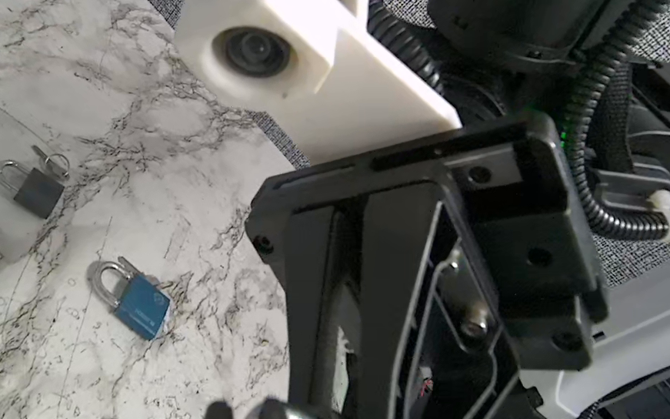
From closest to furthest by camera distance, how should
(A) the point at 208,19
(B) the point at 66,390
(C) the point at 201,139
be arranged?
1. (A) the point at 208,19
2. (B) the point at 66,390
3. (C) the point at 201,139

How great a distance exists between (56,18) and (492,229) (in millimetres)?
519

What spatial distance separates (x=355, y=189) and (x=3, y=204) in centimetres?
30.6

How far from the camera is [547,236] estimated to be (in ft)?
0.522

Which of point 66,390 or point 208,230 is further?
point 208,230

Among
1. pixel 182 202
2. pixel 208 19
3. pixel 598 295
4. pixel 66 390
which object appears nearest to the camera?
pixel 208 19

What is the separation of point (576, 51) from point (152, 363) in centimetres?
32.5

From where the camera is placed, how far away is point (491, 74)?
0.689 ft

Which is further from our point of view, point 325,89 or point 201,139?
point 201,139

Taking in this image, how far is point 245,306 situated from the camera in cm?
48.9

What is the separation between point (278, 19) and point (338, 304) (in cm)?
7.4

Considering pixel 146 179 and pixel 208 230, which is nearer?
pixel 146 179

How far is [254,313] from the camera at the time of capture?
0.496m

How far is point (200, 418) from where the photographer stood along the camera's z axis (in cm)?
38.7

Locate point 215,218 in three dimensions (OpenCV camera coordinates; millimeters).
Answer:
(-125, 9, 526)

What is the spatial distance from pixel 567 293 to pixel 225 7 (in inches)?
4.87

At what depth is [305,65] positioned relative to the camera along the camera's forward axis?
0.124m

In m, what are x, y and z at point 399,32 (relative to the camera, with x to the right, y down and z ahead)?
(0.019, -0.051, 0.161)

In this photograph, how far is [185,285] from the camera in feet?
1.457

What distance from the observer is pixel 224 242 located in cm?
51.9

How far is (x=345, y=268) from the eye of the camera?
156 millimetres

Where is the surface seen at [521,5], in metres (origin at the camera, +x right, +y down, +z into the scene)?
(0.064, -0.067, 0.189)
